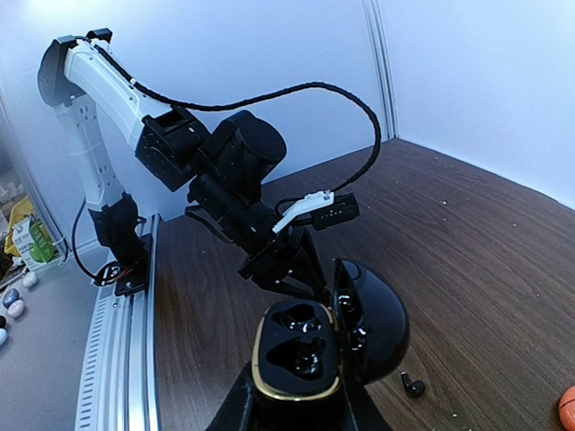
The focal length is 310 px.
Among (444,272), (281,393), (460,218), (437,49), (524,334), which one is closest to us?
(281,393)

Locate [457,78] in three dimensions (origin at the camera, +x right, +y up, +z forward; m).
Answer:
(0.373, 0.304, 0.569)

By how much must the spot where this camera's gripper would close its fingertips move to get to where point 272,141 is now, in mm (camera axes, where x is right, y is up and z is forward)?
(-21, 128, 211)

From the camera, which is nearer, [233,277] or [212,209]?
[212,209]

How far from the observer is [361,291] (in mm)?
83

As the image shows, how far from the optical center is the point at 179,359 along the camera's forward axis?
33.9cm

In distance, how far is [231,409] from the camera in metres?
0.060

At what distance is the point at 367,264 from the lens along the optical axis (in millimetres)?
421

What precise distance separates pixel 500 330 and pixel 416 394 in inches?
4.91

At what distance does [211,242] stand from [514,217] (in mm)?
549

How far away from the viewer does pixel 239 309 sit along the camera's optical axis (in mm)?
402

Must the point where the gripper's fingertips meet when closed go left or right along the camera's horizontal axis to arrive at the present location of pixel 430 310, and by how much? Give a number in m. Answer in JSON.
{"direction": "right", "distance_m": 0.162}

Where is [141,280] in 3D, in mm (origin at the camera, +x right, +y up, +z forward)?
(-266, -119, 487)

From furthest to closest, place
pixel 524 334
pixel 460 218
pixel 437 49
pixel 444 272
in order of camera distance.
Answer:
pixel 437 49 > pixel 460 218 > pixel 444 272 > pixel 524 334

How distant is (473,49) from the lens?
1.624 feet

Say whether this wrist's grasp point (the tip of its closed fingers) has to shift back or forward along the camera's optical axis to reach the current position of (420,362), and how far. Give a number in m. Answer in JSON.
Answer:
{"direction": "forward", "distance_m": 0.177}

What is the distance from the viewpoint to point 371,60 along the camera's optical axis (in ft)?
2.569

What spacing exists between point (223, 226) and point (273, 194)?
36.0 cm

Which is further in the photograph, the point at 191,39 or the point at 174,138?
the point at 191,39

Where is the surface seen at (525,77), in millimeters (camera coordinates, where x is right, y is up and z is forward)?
(433, 252, 410)

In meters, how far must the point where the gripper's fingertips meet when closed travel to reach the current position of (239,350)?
0.277

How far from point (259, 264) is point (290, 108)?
545 mm

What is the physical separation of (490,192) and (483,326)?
1.045ft

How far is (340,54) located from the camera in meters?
0.745

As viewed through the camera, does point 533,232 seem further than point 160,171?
Yes

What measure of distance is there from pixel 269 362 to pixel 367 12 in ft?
2.983

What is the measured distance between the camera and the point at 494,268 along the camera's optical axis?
34.4cm
